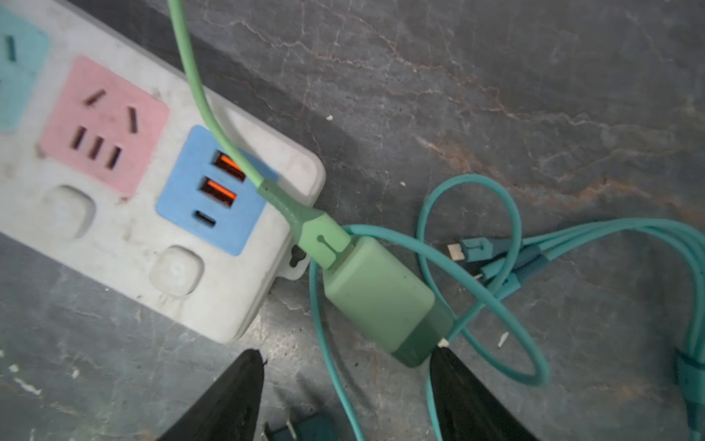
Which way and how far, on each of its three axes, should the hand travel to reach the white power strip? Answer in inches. 3.3 left, 1.7 up, 0.6 forward
